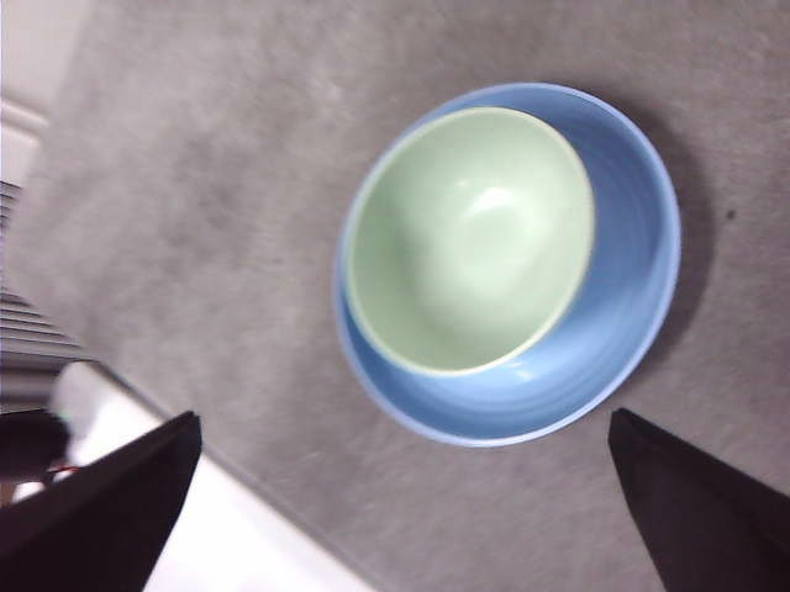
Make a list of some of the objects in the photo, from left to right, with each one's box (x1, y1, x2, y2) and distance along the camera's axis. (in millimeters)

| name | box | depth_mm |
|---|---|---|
| blue bowl | [333, 83, 680, 446] | 286 |
| light green bowl | [344, 107, 595, 374] | 331 |

